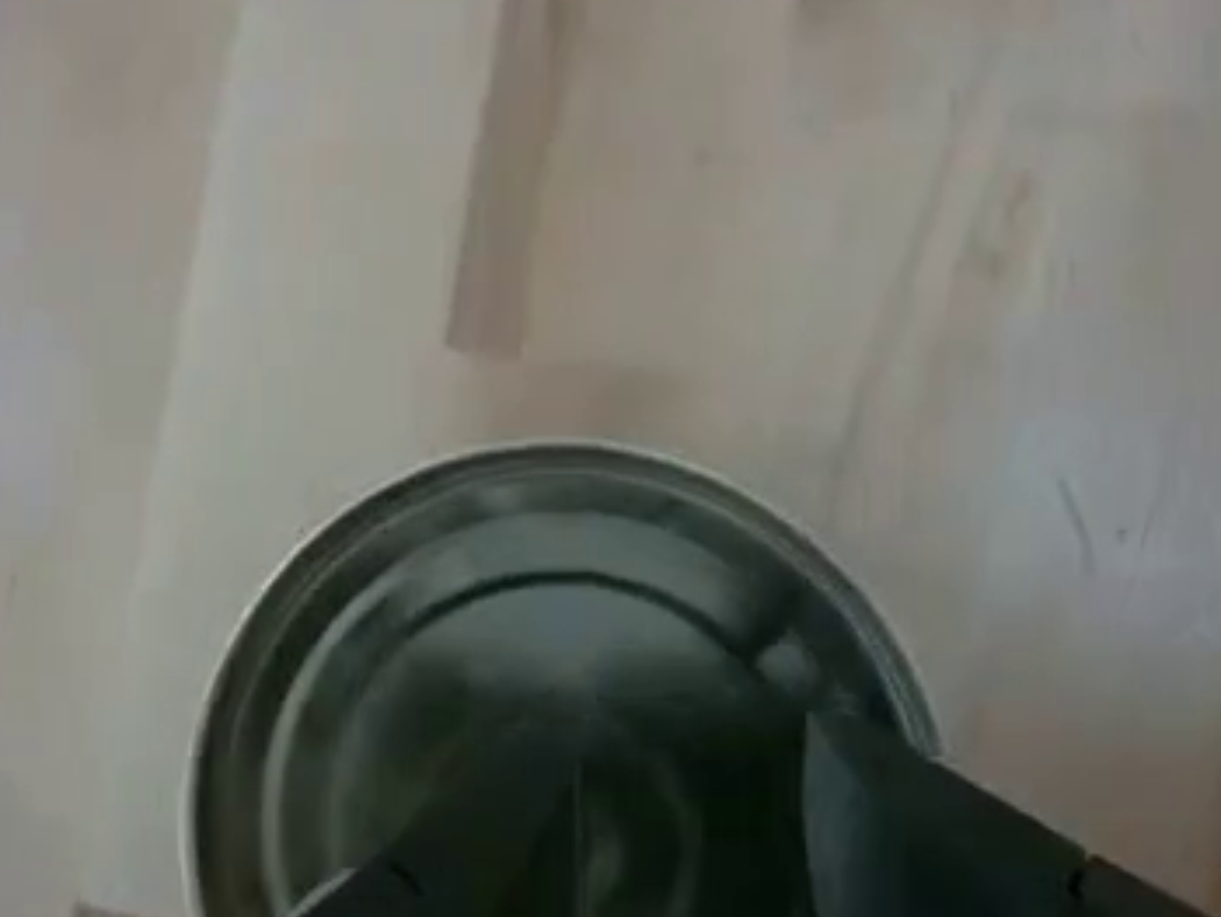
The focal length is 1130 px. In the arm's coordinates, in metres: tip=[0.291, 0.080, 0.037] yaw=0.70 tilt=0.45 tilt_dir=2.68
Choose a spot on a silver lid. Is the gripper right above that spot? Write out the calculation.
Silver lid: at (552, 688)
Where the gripper would land: (712, 737)
Gap right in the picture: about -0.018 m
Gap up in the picture: about 0.006 m
Picture right, in the arm's axes = (cos(yaw), sin(yaw)) = (cos(0.70), sin(0.70)) = (0.765, 0.644)
Picture up, in the arm's axes = (-sin(yaw), cos(yaw)) = (-0.644, 0.765)
Move = gap right * picture right + gap up * picture up = -0.018 * (0.765, 0.644) + 0.006 * (-0.644, 0.765) = (-0.018, -0.007) m
Target = tip + move = (0.291, 0.080) + (-0.018, -0.007) = (0.273, 0.073) m
Distance to move = sqrt((-0.018)^2 + (-0.007)^2) = 0.019 m
Lined up (within 0.02 m)? 0.019 < 0.02, so yes
